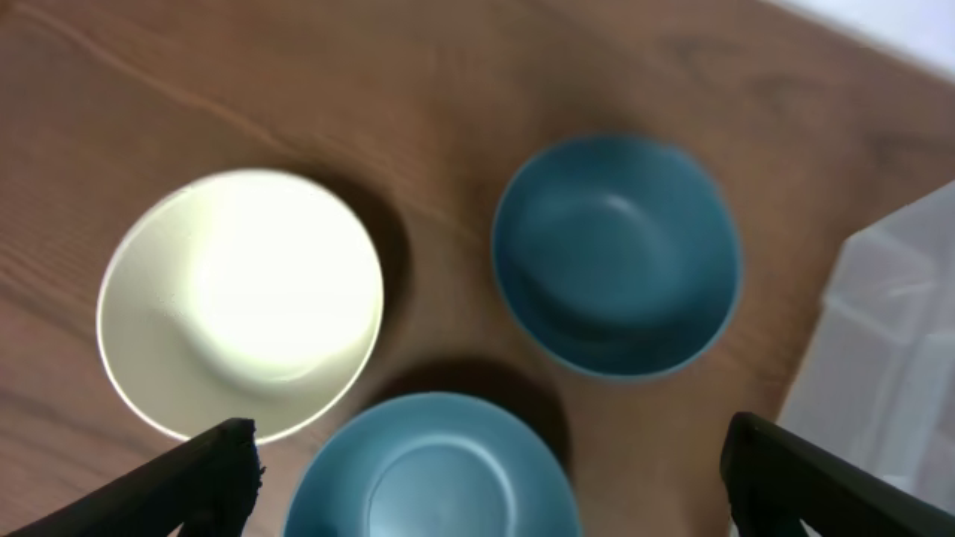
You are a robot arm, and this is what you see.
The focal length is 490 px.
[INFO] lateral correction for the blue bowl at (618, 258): Right
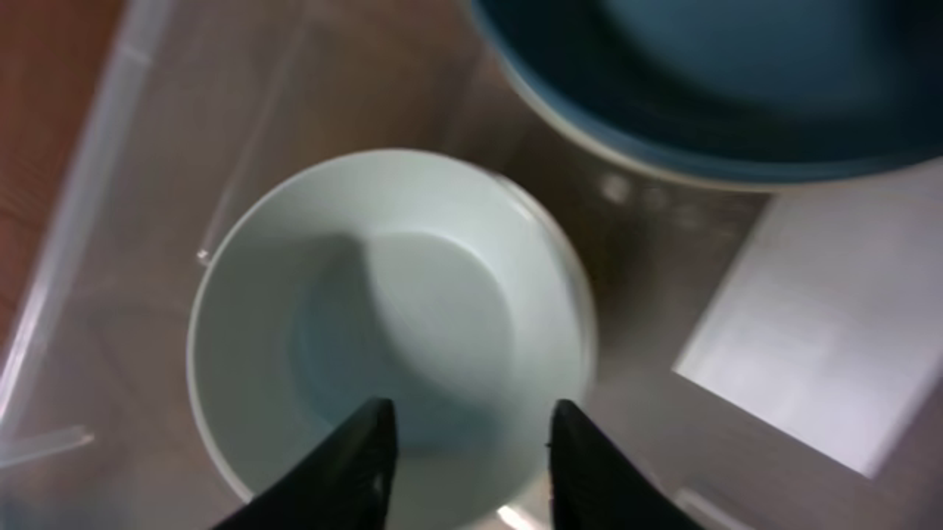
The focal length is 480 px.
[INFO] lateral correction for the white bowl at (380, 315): Left
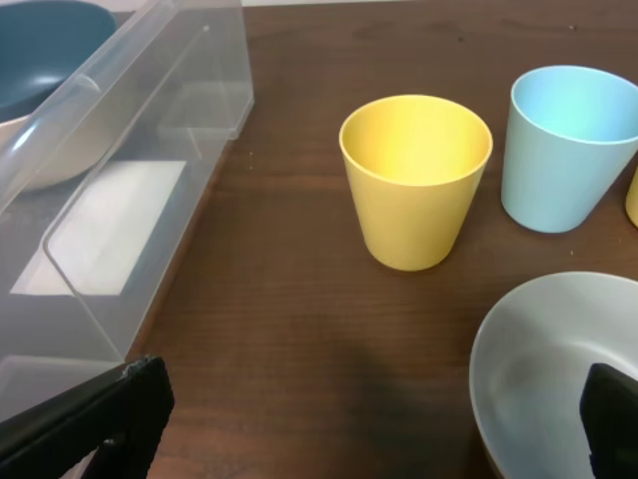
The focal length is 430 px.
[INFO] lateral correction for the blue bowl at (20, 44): Left
